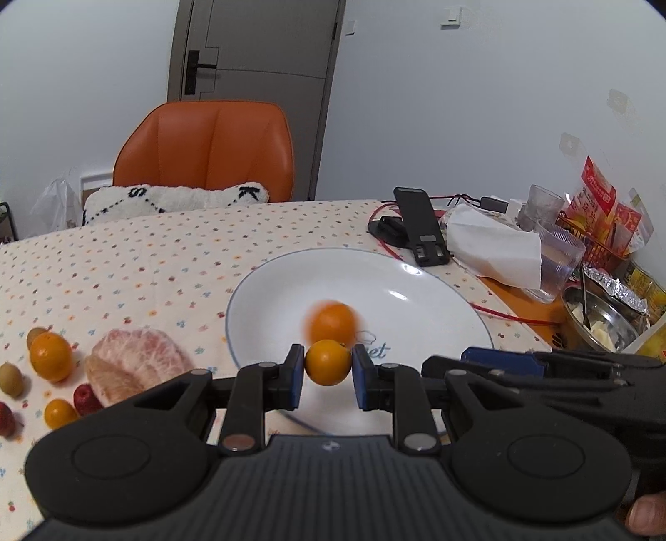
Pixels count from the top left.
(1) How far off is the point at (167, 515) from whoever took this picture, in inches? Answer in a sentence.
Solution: Along the camera's viewing axis, the point at (167, 515) is 1.4 inches out.
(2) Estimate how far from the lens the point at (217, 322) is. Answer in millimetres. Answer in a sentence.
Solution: From the viewpoint of this photo, the point at (217, 322) is 251 millimetres away.
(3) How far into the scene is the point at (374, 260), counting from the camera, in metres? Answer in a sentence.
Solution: The point at (374, 260) appears at a camera distance of 0.307 metres.
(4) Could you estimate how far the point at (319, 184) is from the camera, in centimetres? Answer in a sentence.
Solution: Seen from the camera, the point at (319, 184) lies at a depth of 182.3 centimetres.
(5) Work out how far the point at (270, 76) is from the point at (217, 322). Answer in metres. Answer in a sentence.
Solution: The 3D distance between the point at (270, 76) and the point at (217, 322) comes to 1.575 metres.
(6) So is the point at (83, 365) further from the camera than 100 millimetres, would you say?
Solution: Yes.
